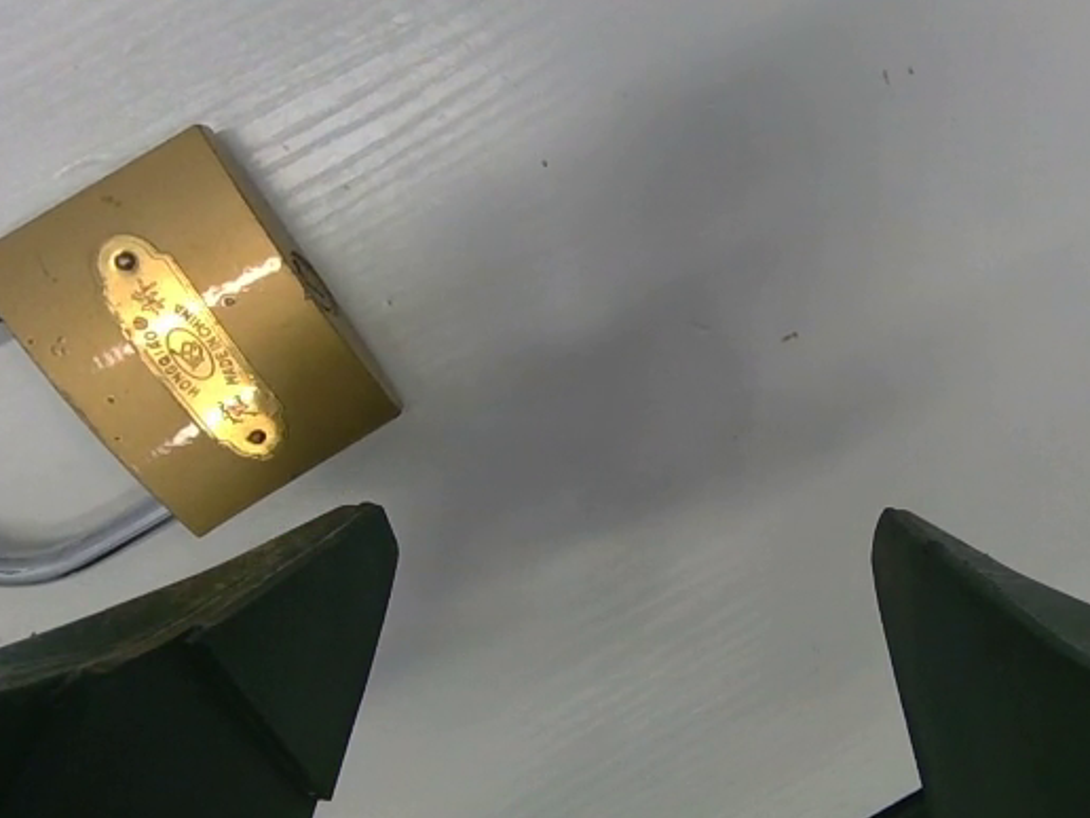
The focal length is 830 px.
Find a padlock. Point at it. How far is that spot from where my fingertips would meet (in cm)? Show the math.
Where the fingertips would meet: at (629, 519), depth ≈ 15.0 cm
Padlock: at (165, 303), depth ≈ 15.7 cm
Forward = object depth − fingertip depth = 15.7 − 15.0 = 0.7 cm
Right of the fingertips ≈ -8.9 cm
Down from the fingertips ≈ -4.0 cm
Straight-line distance = √(forward² + right² + down²) = √(0.7² + (-8.9)² + (-4.0)²) = 9.8 cm
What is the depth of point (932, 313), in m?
0.21
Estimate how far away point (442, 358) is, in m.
0.19
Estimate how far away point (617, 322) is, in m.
0.19
